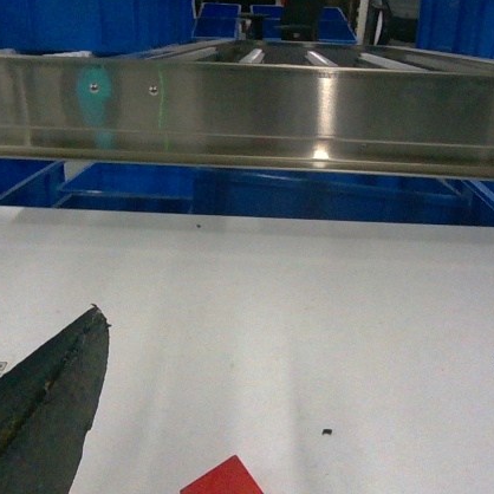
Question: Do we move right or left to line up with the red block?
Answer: left

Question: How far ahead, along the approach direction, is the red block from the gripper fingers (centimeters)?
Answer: about 6.2 cm

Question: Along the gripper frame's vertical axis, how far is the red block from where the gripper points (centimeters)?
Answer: 15.7 cm down

